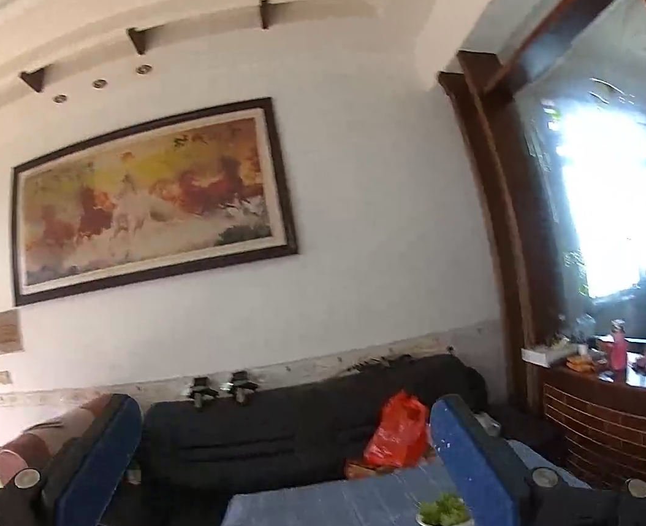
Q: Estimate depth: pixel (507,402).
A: 189.7 centimeters
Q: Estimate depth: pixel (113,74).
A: 196.3 centimeters
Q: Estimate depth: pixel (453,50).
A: 185.3 centimeters
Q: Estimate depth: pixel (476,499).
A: 7.8 centimeters
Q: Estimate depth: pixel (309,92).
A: 224.4 centimeters
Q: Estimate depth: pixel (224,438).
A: 167.5 centimeters
